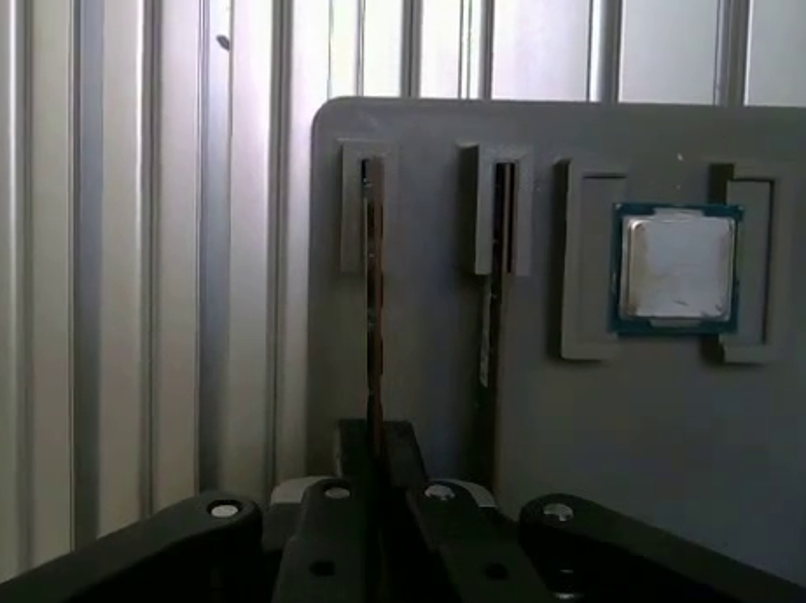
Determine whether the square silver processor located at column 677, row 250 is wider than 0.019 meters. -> yes
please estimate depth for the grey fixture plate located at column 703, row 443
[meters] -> 0.210
